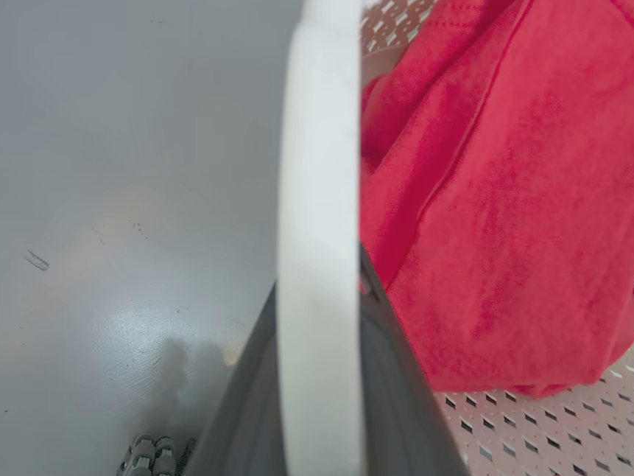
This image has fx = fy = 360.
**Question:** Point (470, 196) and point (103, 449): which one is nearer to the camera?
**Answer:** point (470, 196)

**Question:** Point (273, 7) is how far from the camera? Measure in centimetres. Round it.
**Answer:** ~34 cm

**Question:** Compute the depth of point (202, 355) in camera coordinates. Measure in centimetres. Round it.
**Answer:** ~40 cm

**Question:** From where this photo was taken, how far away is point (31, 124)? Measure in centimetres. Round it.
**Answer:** ~31 cm

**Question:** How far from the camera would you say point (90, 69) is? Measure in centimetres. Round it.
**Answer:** ~32 cm

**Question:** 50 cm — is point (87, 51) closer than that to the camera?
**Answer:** yep

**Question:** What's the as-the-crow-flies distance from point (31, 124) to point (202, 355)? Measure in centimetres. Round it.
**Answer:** ~28 cm

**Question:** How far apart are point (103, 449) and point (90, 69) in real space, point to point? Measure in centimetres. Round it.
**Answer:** ~39 cm

